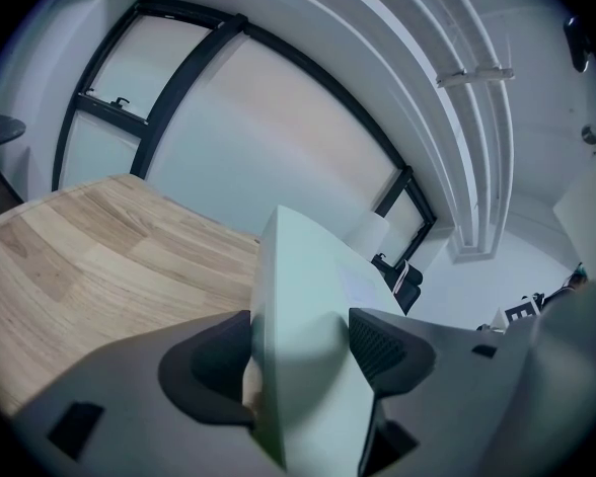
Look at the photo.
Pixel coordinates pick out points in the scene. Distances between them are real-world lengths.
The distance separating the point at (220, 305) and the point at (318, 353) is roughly 11 inches.
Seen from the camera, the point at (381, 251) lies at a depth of 56 inches.
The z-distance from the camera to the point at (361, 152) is 38 inches.
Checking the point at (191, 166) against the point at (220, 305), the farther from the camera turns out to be the point at (191, 166).
